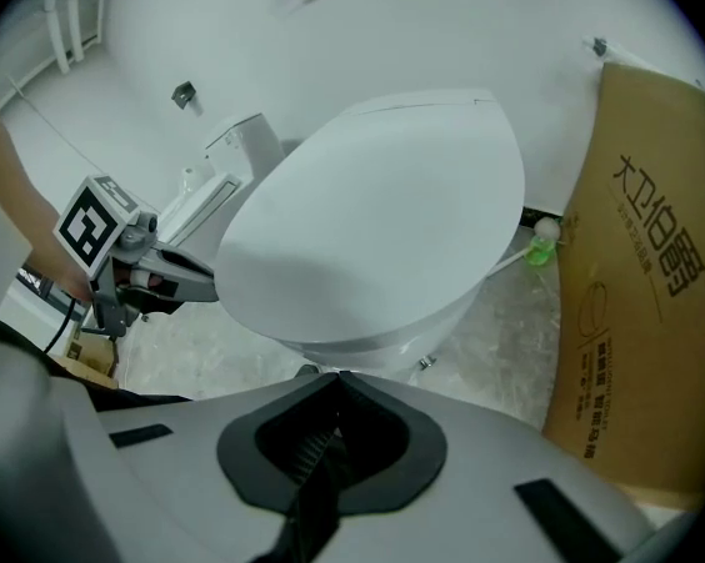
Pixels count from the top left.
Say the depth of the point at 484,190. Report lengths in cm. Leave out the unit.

13.8

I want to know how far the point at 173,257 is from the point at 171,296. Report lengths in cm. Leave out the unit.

5.8

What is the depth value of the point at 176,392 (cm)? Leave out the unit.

62.7

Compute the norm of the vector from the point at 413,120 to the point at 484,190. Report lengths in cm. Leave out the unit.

21.8

